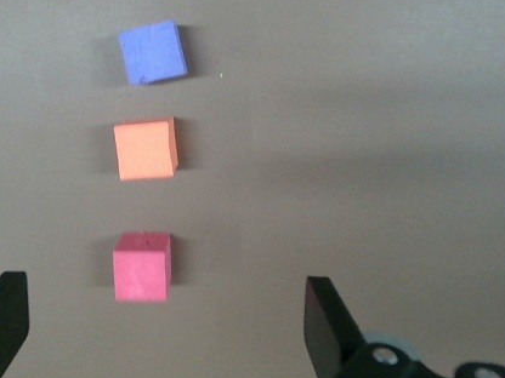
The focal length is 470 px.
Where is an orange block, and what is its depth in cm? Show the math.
Location: (146, 144)
Opposite edges: (117, 152), (176, 146)
Size in the image = √((176 - 117)² + (152 - 146)²) = 59 px
True size ≈ 6.5 cm
Depth = focal length · true size / size in the image = 470 · 6.5 / 59 = 51.8 cm
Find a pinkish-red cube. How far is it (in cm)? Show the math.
Location: (140, 253)
Opposite edges: (142, 232), (142, 301)
Size in the image = 301 - 232 = 69 px
True size ≈ 8.1 cm
Depth = focal length · true size / size in the image = 470 · 8.1 / 69 = 55.2 cm
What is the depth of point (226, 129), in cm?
56.9
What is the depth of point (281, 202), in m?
0.579
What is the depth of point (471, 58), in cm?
54.8
